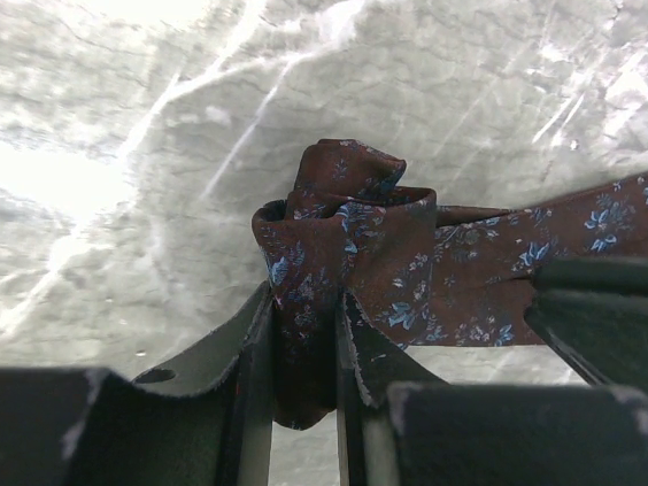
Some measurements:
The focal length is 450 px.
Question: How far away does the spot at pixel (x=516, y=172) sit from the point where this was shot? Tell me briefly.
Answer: Looks like 199 mm.

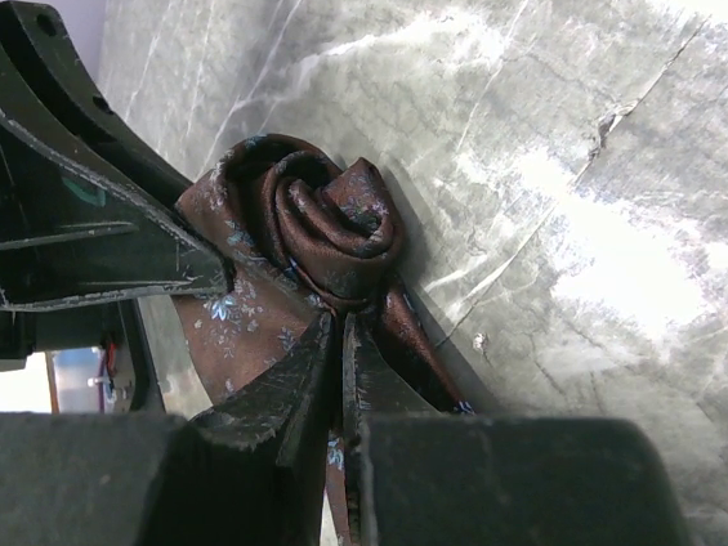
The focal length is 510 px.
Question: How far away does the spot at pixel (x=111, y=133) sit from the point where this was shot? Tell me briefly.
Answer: Looks like 178 mm.

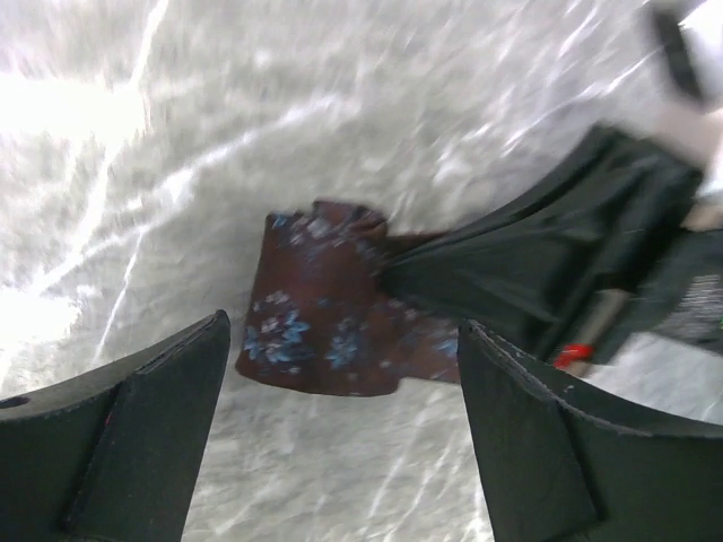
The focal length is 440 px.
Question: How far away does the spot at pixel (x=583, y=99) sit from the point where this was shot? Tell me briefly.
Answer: Looks like 270 mm.

